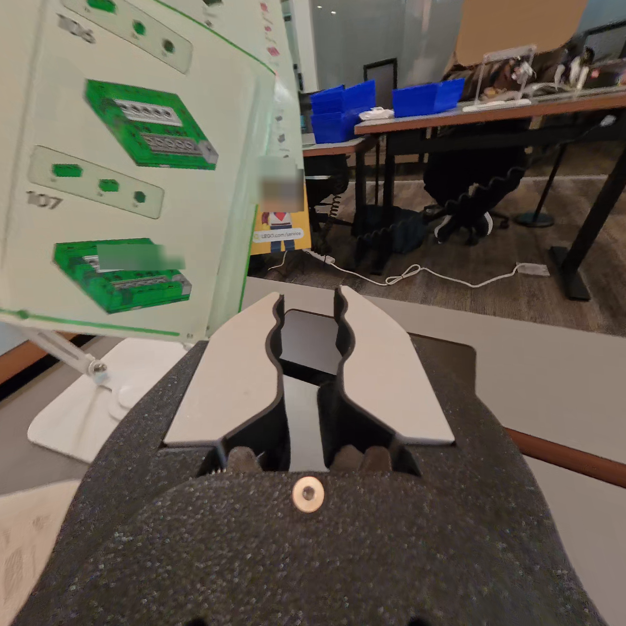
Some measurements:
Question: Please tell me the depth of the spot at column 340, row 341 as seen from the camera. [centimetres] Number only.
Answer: 11.1

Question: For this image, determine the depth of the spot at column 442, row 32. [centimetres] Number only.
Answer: 241.5

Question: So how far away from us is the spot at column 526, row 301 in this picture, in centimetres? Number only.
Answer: 138.7

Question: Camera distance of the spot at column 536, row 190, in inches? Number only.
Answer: 99.4

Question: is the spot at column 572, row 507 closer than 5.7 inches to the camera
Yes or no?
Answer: no

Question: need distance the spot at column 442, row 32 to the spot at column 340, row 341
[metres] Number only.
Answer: 3.663

